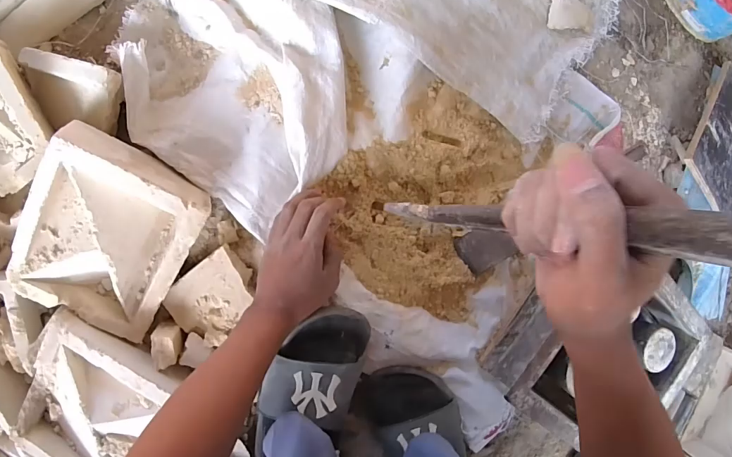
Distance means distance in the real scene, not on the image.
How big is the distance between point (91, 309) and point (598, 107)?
73.9 centimetres

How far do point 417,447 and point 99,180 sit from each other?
473 mm

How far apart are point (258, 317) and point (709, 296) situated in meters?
0.736

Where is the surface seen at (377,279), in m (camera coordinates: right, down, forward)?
(0.014, 0.061, 0.526)

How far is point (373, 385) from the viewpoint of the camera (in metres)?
0.525

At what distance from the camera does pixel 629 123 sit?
1.867ft

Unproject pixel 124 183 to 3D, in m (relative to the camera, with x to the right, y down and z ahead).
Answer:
(-0.251, -0.055, 0.406)

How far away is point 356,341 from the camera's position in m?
0.516

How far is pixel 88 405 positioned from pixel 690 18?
109.2 cm

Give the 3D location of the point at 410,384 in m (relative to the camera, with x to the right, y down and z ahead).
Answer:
(0.059, 0.198, 0.526)

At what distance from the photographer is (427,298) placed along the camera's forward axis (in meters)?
0.544

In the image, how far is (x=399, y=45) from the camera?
50.6cm

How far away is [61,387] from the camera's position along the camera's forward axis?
413mm

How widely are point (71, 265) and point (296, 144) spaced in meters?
0.297

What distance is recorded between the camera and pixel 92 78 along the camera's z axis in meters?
0.427

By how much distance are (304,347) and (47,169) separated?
354 mm

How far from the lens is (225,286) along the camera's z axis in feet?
1.617

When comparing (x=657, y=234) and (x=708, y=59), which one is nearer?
(x=657, y=234)

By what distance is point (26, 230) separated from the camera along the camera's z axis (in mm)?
369
